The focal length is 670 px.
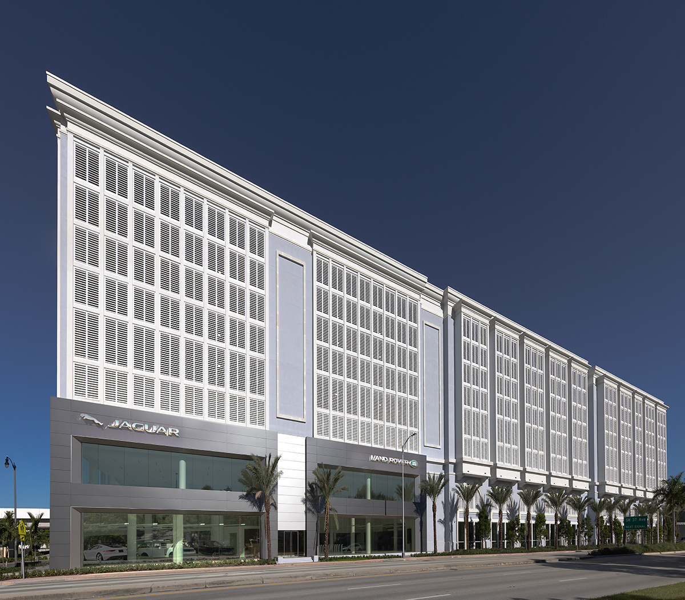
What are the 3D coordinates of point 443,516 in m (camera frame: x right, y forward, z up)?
(11.35, 74.94, -24.34)

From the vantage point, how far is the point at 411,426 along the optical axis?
7156 cm

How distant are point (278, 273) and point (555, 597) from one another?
38.5 m

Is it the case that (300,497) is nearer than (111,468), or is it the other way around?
(111,468)

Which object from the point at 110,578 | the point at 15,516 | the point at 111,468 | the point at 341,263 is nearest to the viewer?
the point at 110,578

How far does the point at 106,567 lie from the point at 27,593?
17.5m

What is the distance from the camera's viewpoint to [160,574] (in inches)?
1451

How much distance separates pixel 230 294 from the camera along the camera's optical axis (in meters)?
52.2

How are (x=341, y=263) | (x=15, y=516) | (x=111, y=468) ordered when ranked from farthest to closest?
1. (x=341, y=263)
2. (x=15, y=516)
3. (x=111, y=468)

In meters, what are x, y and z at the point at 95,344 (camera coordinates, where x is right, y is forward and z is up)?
(-15.45, 41.62, -2.77)

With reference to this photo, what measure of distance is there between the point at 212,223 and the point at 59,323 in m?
15.4

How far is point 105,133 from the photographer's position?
145 ft

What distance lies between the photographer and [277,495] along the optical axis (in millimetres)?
52531

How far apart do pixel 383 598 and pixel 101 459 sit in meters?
25.5

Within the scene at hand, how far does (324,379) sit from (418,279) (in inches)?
814

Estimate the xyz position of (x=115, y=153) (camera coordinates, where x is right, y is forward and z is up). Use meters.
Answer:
(-15.33, 44.84, 9.87)

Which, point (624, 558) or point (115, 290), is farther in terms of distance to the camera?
point (624, 558)

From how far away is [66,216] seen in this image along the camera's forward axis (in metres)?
41.2

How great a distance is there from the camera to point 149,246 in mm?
46250

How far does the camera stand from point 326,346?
201 ft

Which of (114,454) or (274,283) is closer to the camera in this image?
(114,454)

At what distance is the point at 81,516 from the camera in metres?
39.6

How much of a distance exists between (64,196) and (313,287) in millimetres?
25088
